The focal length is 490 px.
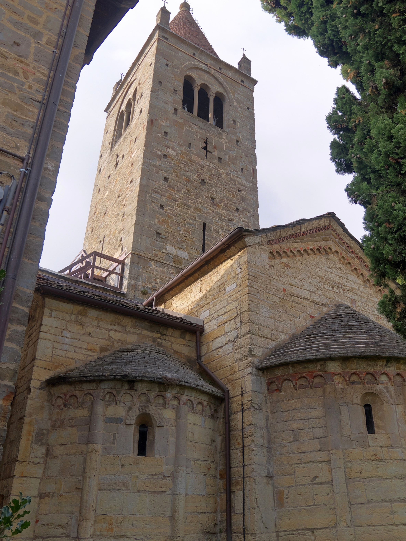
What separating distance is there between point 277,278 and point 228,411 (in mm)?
3208

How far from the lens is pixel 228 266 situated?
11059 millimetres

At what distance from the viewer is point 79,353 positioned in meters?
9.34

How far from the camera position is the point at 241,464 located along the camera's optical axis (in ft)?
28.5

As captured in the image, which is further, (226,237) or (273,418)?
(226,237)

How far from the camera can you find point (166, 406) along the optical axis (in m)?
8.57

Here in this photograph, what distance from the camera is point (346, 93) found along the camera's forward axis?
320 inches

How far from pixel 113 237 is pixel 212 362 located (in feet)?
32.5

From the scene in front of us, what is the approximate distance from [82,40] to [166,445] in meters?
6.44

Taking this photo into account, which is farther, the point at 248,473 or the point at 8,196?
the point at 248,473

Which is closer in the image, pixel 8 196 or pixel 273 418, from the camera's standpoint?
pixel 8 196

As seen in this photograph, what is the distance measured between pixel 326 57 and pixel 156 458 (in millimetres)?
7628

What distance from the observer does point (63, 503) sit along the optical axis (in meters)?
7.71

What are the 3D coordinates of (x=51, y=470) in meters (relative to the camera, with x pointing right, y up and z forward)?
(-2.46, -3.26, 8.02)

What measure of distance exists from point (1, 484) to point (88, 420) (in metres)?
1.80

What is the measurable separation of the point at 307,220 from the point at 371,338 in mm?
3705

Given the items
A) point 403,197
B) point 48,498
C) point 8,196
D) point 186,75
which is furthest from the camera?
point 186,75

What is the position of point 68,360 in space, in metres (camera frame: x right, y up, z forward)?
(-2.51, -1.68, 9.15)

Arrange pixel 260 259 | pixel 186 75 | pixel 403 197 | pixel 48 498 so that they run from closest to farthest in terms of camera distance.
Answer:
1. pixel 403 197
2. pixel 48 498
3. pixel 260 259
4. pixel 186 75

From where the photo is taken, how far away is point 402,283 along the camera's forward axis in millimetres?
6698

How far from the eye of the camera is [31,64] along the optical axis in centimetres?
608

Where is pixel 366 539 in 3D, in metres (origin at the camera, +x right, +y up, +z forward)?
(2.57, -4.24, 7.73)

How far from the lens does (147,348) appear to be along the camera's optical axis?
32.8 ft
